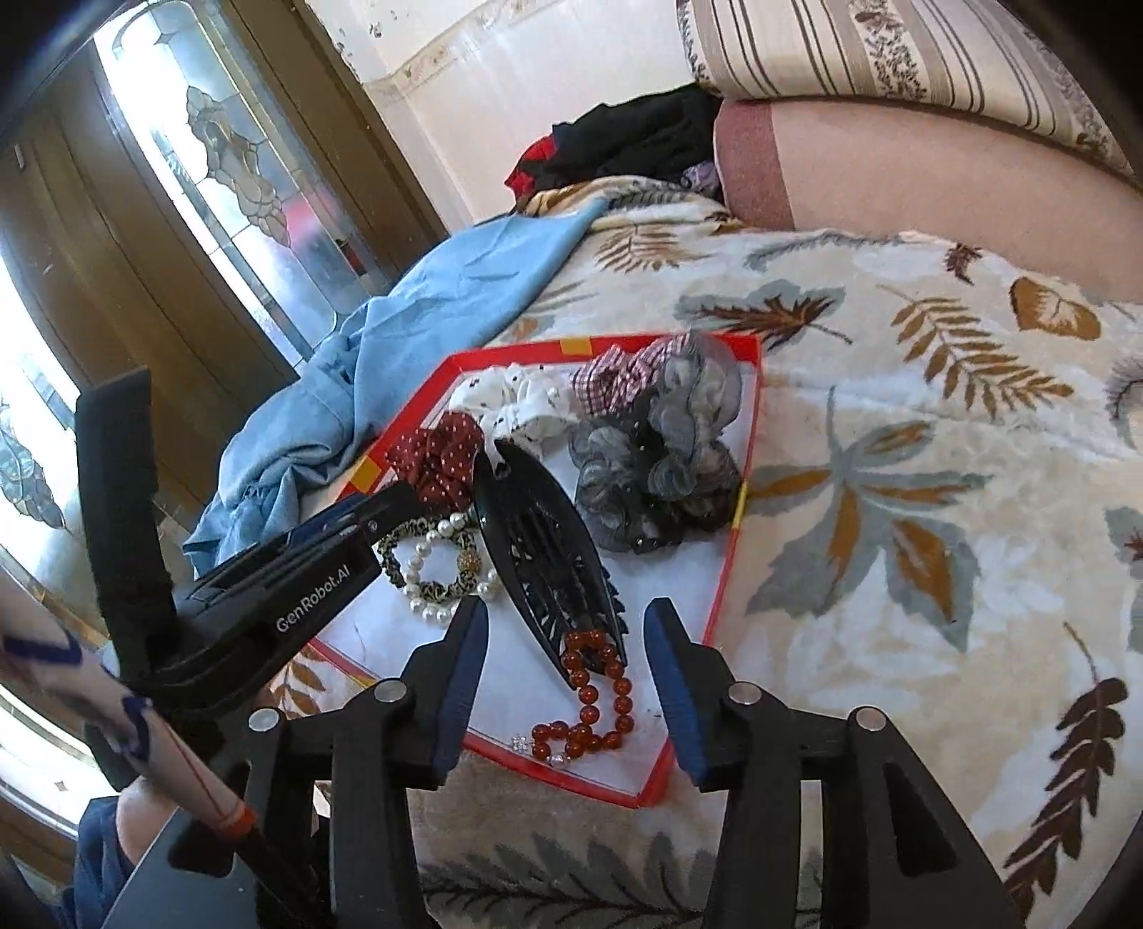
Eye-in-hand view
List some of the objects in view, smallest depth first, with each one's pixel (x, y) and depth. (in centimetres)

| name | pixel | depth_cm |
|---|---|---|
| red bead bracelet | [580, 739] | 15.4 |
| black hair claw clip | [546, 558] | 18.3 |
| white pearl bracelet | [487, 585] | 21.7 |
| red and white tray | [374, 637] | 23.3 |
| white polka dot scrunchie | [528, 407] | 24.5 |
| dark red scrunchie | [438, 461] | 25.8 |
| red checkered scrunchie | [609, 383] | 25.9 |
| blue cloth | [466, 291] | 55.6 |

